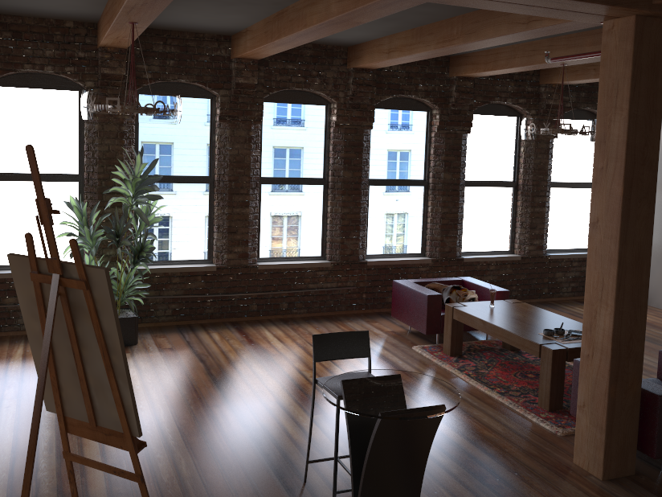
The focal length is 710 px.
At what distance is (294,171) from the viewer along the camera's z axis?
8.94m

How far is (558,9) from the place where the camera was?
4.34m

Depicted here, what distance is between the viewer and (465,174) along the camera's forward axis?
388 inches

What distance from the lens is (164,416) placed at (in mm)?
5748

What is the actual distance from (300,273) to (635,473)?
4874mm

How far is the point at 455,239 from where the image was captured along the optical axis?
9.73 meters

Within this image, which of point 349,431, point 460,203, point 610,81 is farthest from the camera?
point 460,203

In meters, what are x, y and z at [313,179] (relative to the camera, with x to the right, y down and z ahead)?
(-0.22, -0.87, 9.02)

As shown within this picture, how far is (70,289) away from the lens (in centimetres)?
361

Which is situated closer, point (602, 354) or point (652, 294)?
point (602, 354)

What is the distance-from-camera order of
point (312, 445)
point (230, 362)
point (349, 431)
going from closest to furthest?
1. point (349, 431)
2. point (312, 445)
3. point (230, 362)

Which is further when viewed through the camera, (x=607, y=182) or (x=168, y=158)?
(x=168, y=158)

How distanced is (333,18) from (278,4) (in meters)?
1.11

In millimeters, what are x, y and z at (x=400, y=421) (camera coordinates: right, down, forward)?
(342, 842, 3535)

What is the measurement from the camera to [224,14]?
6.74 meters

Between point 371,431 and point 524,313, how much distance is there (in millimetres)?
3774

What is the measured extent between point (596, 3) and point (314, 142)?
204 inches

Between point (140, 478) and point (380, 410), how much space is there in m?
1.37

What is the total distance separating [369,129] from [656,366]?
4.31 m

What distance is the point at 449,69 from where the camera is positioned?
926 cm

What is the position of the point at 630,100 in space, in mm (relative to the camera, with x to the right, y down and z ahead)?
(1919, -949, 4471)

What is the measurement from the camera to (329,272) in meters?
9.12

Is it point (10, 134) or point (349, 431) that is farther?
point (10, 134)
